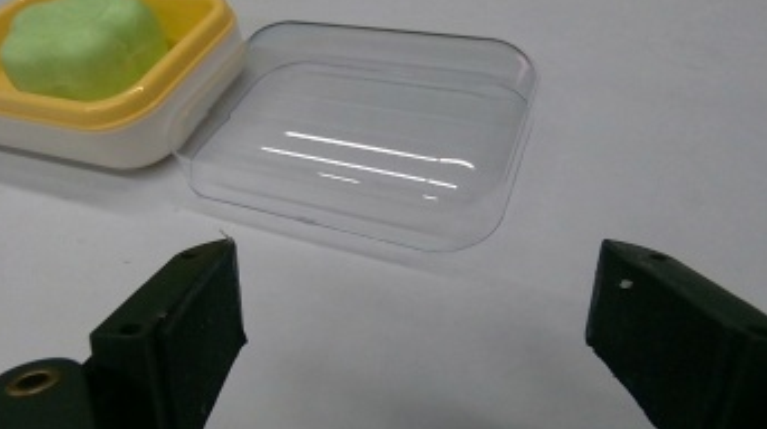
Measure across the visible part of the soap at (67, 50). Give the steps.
Physical size: about 6.6 cm
Edges: (4, 73), (158, 19)
Size in the image = sqrt((158 - 4)^2 + (73 - 19)^2) = 163 px
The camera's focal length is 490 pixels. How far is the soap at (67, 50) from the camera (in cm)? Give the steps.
Distance from the camera = focal length * physical size / size in the image = 490 * 6.6 / 163 = 19.8 cm
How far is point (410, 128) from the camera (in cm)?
20.2
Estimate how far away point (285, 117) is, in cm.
21.6
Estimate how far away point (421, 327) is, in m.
0.148
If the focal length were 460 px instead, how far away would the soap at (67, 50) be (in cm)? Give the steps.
Distance from the camera = focal length * physical size / size in the image = 460 * 6.6 / 163 = 18.6 cm
